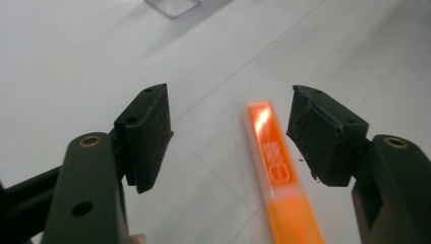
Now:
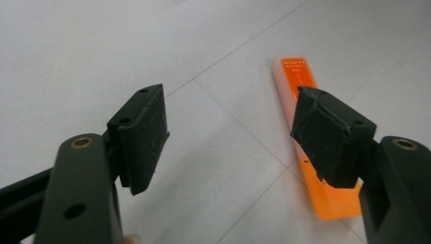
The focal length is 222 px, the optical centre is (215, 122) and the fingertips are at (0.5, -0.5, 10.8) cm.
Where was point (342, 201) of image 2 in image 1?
out of view
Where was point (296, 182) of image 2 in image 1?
[263, 228]
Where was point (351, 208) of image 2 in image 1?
out of view
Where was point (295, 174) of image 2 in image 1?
[261, 220]
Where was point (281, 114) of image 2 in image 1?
[248, 158]
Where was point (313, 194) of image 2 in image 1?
[275, 236]
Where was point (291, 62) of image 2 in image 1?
[256, 108]
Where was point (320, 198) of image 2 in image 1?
[280, 239]
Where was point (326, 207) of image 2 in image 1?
out of view
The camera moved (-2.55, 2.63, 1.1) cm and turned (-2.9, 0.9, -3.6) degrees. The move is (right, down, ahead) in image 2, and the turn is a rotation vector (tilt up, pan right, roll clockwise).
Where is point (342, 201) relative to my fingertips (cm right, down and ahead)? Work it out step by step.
Same point in image 1: out of view, so can't triangulate
Depth: about 11.7 cm
Right of the camera: about 6.8 cm
Down from the camera: about 4.3 cm
From the fingertips = (right, down, depth) - fingertips = (6.8, 4.3, 11.7) - (0.5, -0.5, 10.8) = (6.3, 4.8, 0.9) cm
Between the fingers? no
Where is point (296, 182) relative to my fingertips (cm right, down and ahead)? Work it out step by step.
Same point in image 1: (263, 228)
Lens distortion: small
Without the rotation = (263, 228) rotated by (2.9, -0.9, 3.6) degrees = (252, 217)
Disparity in x = 252 - 296 = -44 px
Pixels from centre = 252 - 215 = 37 px
Depth = (focal length * move right - pixels from centre * move ahead) / disparity = (222 * (-2.55) - 37 * 1.1) / (-44) = (-566.1 - 40.7) / (-44) = -606.8 / (-44) = 13.8 cm
Right of the camera = (x - centre x) * depth / focal length = (296 - 215) * 13.8 / 222 = 5.0 cm
Down from the camera = (y - centre y) * depth / focal length = (182 - 122) * 13.8 / 222 = 3.7 cm
From the fingertips = (right, down, depth) - fingertips = (5.0, 3.7, 13.8) - (0.5, -0.5, 10.8) = (4.5, 4.2, 3.0) cm
Between the fingers? no
